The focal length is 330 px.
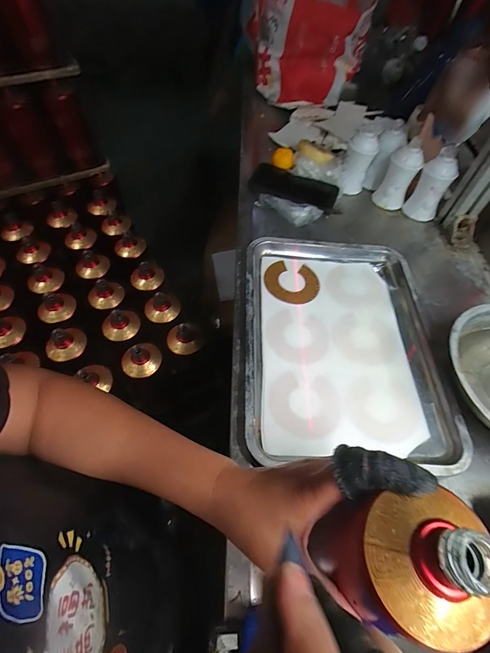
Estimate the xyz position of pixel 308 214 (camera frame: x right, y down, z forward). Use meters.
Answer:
(0.115, -0.201, 0.586)

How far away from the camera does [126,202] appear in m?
1.070

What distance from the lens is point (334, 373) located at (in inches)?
16.17

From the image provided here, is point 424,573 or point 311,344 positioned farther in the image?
point 311,344

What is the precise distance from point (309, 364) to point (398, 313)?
0.531 feet

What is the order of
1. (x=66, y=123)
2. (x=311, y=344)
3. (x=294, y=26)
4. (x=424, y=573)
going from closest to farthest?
(x=424, y=573), (x=311, y=344), (x=294, y=26), (x=66, y=123)

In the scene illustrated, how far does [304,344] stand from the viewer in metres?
0.435

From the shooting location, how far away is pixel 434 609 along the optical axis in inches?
6.27

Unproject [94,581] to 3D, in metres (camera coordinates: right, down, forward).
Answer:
(-0.117, 0.199, 0.254)

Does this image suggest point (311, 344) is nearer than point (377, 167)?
Yes

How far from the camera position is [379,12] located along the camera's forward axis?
1138 millimetres

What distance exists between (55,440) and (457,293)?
23.01 inches

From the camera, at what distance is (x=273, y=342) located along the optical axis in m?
0.433

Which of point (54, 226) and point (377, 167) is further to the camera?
point (54, 226)

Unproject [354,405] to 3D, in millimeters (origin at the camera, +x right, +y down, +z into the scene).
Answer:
(131, 95, 388)

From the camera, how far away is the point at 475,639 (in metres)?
0.159

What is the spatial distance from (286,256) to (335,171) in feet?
0.775

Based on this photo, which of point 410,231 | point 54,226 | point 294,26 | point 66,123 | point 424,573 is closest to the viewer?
point 424,573

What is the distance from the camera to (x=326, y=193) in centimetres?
62.3

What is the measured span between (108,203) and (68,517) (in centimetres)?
84.7

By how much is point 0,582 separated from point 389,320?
0.466 metres

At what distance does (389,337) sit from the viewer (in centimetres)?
44.9

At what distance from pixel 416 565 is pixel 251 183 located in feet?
2.026
